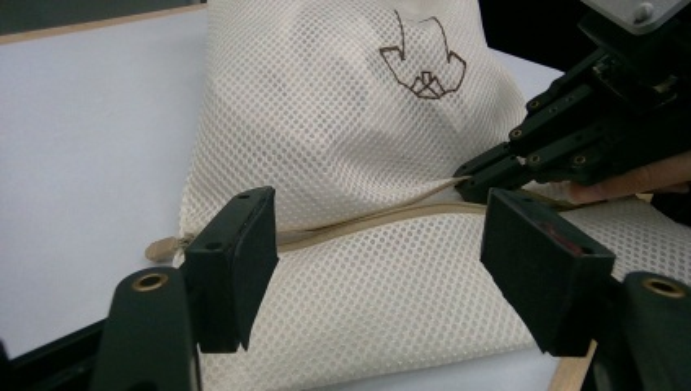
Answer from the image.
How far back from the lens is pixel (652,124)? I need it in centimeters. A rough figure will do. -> 17 cm
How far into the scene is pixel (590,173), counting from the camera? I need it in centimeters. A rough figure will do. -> 19 cm
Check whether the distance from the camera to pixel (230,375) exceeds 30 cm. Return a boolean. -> false
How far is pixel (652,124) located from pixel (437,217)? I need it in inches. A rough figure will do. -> 4 in
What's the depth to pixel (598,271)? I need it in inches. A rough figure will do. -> 3 in
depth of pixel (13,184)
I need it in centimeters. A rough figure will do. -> 21 cm
